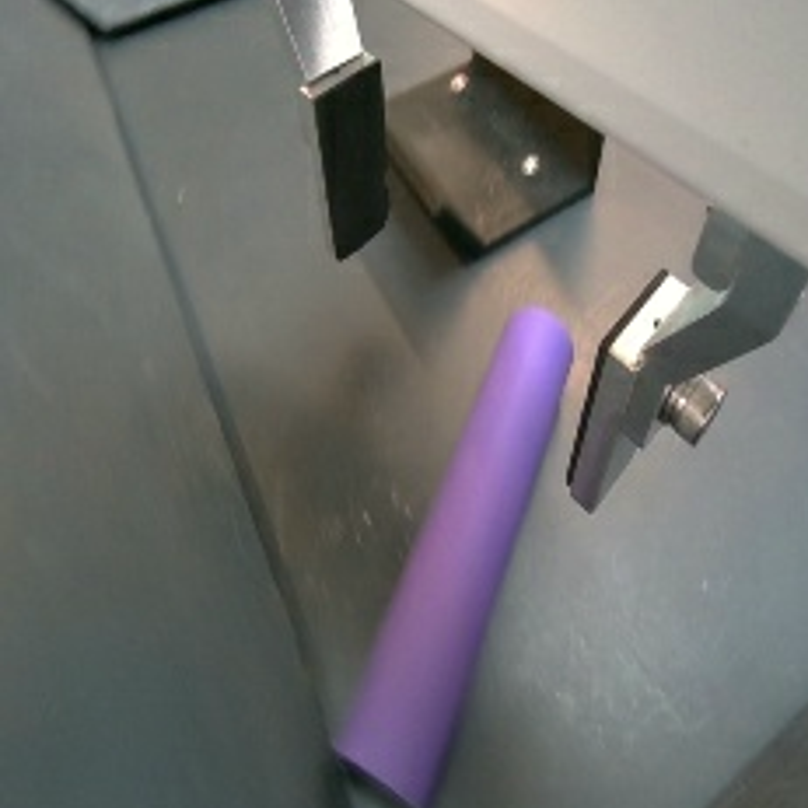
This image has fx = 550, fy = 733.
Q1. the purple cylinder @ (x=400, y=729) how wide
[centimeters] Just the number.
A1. 3.1

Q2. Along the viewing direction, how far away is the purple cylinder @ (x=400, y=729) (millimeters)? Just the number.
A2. 162

